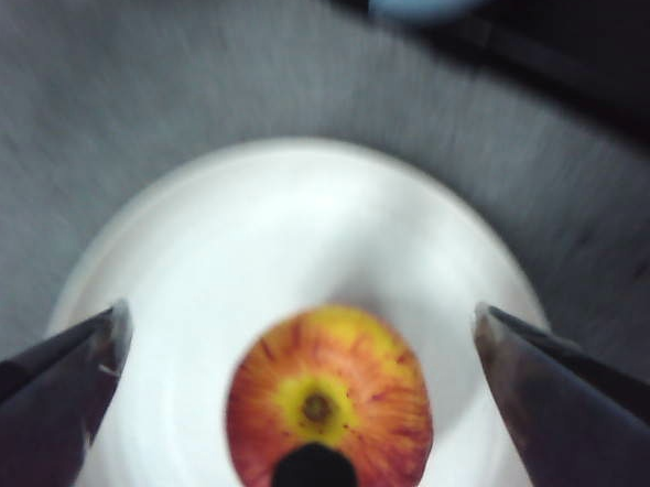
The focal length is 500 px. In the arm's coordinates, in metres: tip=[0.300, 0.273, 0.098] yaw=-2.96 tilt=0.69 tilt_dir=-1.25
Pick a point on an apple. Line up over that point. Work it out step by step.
Apple: pixel (333, 379)
Spot straight below the gripper: (312, 325)
Offset right in the picture ≈ 0.006 m
Offset up in the picture ≈ -0.015 m
Picture right, in the arm's axes = (cos(yaw), sin(yaw)) = (cos(-2.96), sin(-2.96)) = (-0.984, -0.181)
Picture up, in the arm's axes = (-sin(yaw), cos(yaw)) = (0.181, -0.984)
Move = offset right × picture right + offset up × picture up = 0.006 × (-0.984, -0.181) + (-0.015) × (0.181, -0.984) = (-0.009, 0.014) m
New position = tip + move = (0.300, 0.273) + (-0.009, 0.014) = (0.291, 0.287) m
Length of the move = √((-0.009)² + 0.014²) = 0.017 m
Lined up before moving (within 0.02 m)? 0.017 < 0.02, so yes
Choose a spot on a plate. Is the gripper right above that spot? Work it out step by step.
Plate: pixel (264, 230)
Spot straight below the gripper: (312, 325)
Offset right in the picture ≈ -0.027 m
Offset up in the picture ≈ 0.048 m
Picture right, in the arm's axes = (cos(yaw), sin(yaw)) = (cos(-2.96), sin(-2.96)) = (-0.984, -0.181)
Picture up, in the arm's axes = (-sin(yaw), cos(yaw)) = (0.181, -0.984)
Move = offset right × picture right + offset up × picture up = -0.027 × (-0.984, -0.181) + 0.048 × (0.181, -0.984) = (0.035, -0.042) m
New position = tip + move = (0.300, 0.273) + (0.035, -0.042) = (0.335, 0.231) m
Length of the move = √(0.035² + (-0.042)²) = 0.055 m
Lined up (within 0.02 m)? 0.055 ≥ 0.02, so no
